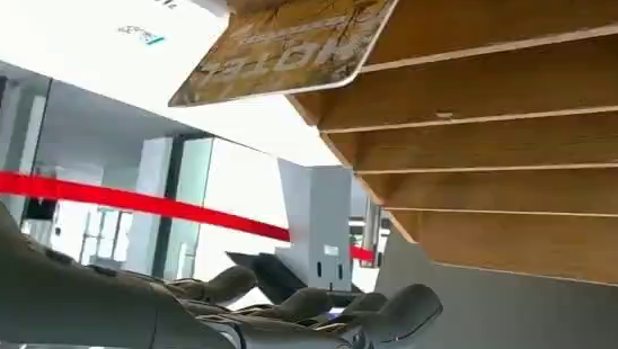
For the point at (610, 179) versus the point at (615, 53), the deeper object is the point at (610, 179).
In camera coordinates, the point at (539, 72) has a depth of 13.2cm.
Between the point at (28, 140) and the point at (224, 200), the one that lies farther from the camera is the point at (224, 200).
